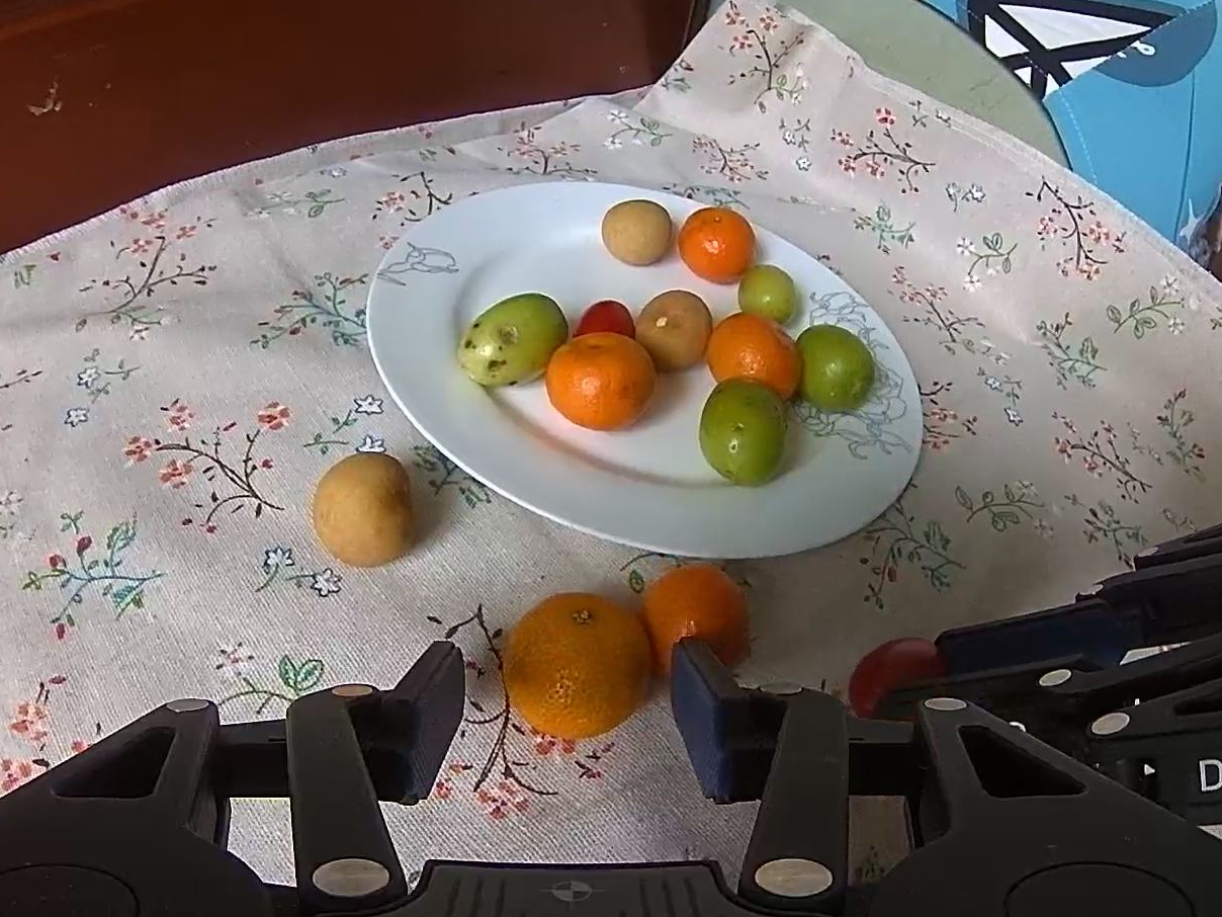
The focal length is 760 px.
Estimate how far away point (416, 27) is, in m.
0.31
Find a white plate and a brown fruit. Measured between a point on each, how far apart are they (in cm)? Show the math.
White plate: at (642, 486), depth ~ 21.8 cm
Brown fruit: at (676, 322), depth ~ 24.9 cm
Difference across the image ~ 5.6 cm
Depth difference = 24.9 - 21.8 = 3.1 cm
Straight-line distance = sqrt(difference across the image**2 + depth difference**2) = sqrt(5.6**2 + 3.1**2) = 6.4 cm
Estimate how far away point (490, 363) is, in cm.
22.5
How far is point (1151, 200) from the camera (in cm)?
26.9
